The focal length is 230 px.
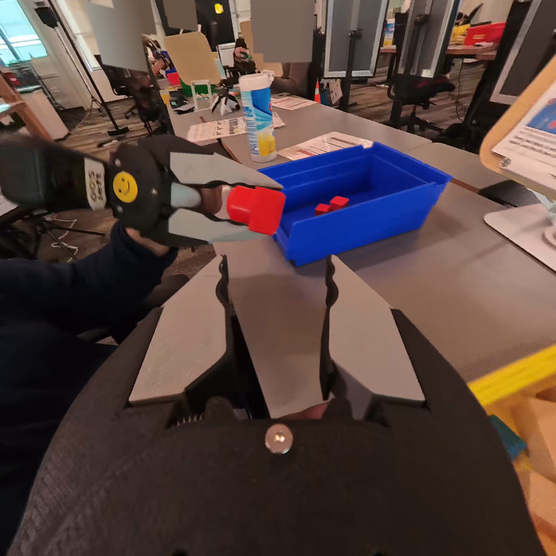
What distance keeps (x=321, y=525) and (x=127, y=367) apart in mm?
61

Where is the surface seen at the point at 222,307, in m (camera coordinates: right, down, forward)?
(-0.022, 0.011, 0.091)

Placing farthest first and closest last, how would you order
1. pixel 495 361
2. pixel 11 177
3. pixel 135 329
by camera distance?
pixel 495 361, pixel 11 177, pixel 135 329

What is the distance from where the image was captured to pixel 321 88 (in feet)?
11.826

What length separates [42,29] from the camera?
4.238 m

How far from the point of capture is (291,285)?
391 millimetres

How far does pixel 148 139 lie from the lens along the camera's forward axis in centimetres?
20.4

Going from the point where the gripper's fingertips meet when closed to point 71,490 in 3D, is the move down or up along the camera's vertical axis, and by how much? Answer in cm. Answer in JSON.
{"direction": "down", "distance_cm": 5.6}

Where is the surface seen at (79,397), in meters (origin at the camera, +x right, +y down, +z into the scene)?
(-0.052, 0.031, 0.061)

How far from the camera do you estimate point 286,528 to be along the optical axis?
38mm

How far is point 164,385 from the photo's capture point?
0.064 meters

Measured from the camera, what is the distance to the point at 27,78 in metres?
4.265

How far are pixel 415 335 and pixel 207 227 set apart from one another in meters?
0.188

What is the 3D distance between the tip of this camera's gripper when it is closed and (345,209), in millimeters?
235

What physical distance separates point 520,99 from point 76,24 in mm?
7432

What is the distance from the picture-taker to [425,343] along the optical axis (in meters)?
0.077

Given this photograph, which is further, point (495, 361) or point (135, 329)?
point (495, 361)

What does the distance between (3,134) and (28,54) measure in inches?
289.05

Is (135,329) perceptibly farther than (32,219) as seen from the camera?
No

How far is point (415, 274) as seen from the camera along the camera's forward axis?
14.96 inches

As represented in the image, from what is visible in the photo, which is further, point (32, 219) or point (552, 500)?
point (32, 219)

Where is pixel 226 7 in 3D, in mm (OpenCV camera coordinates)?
(-1095, -5753, 4970)

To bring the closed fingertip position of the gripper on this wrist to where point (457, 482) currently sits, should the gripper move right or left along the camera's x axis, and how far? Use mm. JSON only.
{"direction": "right", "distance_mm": 36}

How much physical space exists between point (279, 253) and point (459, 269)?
0.989 ft

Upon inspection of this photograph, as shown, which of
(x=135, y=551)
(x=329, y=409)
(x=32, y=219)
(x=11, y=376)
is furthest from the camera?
(x=32, y=219)

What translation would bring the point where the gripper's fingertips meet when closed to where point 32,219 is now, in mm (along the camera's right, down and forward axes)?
(-2231, -522, 1971)

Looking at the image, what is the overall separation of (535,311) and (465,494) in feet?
1.362
